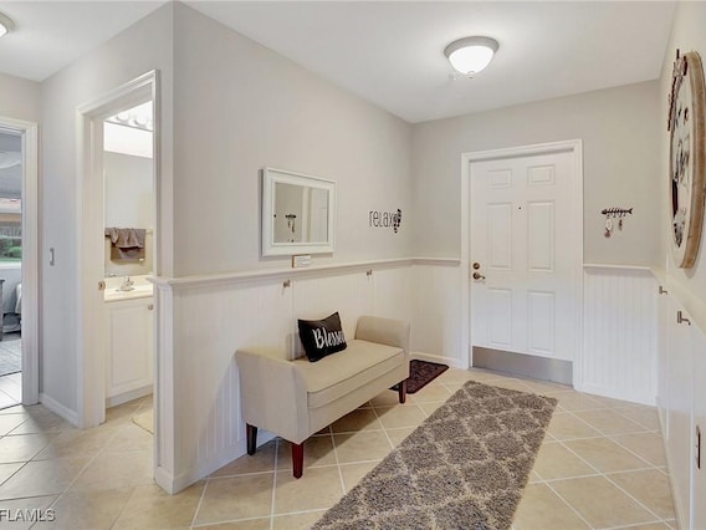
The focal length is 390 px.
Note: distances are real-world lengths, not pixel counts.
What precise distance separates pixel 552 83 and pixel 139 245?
3.91m

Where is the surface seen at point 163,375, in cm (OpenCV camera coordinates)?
(-97, 56, 202)

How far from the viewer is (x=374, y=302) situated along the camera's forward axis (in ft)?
11.7

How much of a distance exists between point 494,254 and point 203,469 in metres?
2.95

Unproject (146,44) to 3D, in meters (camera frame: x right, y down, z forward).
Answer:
(-1.11, -1.18, 2.12)

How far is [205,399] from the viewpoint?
84.0 inches

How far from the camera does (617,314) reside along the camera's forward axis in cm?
305

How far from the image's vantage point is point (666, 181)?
7.79 ft

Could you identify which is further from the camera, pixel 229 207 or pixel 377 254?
pixel 377 254

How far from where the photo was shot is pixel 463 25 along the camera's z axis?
2176mm

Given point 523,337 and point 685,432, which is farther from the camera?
point 523,337

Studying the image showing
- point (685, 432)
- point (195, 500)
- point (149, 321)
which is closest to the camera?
point (685, 432)

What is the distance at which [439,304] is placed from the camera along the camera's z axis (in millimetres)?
4005

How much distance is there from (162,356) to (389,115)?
115 inches

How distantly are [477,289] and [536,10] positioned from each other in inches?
94.7

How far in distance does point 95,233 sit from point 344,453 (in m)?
2.21

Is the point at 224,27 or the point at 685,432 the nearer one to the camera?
the point at 685,432

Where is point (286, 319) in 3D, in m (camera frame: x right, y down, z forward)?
(-0.44, 0.36, 2.61)

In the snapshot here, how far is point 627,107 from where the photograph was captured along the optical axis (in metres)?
2.99

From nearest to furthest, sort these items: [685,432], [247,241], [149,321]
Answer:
[685,432] < [247,241] < [149,321]

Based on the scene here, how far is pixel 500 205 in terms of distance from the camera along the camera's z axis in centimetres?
366

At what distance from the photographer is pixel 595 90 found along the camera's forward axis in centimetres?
309

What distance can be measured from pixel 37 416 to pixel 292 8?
3.25 metres
